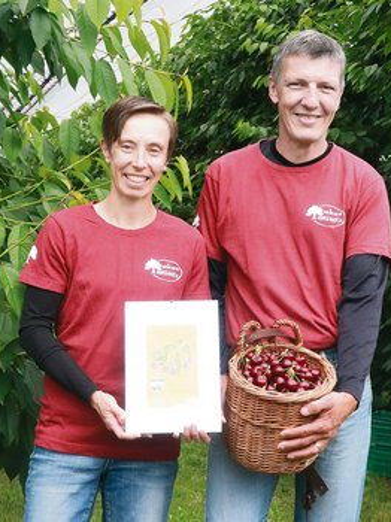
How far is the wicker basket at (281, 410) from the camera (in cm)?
239.3
